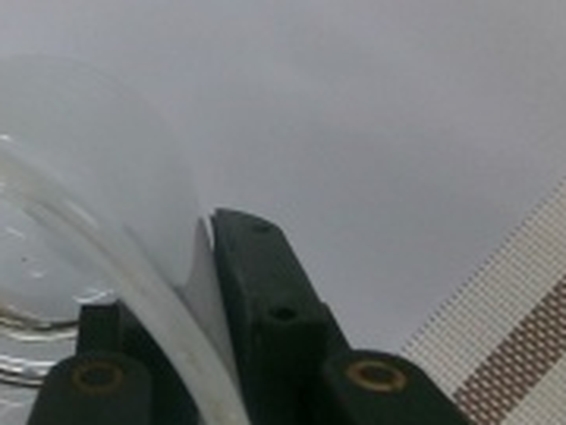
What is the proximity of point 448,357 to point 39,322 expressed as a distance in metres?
0.10

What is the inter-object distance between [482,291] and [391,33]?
0.07 m

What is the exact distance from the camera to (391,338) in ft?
0.58

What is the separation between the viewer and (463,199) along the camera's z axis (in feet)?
0.61

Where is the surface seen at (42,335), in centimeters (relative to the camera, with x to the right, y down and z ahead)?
(-5.9, 3.0, 16.0)

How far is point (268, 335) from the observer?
80 mm

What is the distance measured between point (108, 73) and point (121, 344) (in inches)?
5.09

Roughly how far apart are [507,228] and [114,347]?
0.420ft

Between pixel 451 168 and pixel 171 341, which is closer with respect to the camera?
pixel 171 341

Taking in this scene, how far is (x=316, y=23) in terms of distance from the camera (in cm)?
20.0

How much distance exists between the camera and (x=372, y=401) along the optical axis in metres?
0.07

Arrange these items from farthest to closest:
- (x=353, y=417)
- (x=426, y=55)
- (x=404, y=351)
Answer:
(x=426, y=55)
(x=404, y=351)
(x=353, y=417)

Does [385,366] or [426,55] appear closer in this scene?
[385,366]

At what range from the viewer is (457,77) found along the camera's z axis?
0.20 metres

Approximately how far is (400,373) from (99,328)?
0.122 feet

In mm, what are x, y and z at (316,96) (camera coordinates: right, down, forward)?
(8, -32, 194)

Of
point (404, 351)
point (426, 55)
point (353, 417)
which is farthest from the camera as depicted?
point (426, 55)

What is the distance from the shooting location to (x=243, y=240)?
0.340 feet

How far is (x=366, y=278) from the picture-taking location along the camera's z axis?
181mm

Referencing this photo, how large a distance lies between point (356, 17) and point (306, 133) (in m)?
0.04

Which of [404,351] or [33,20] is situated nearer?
[404,351]

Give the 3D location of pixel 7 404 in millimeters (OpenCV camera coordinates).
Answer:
(-69, 49, 161)

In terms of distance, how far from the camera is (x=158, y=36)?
0.650 feet
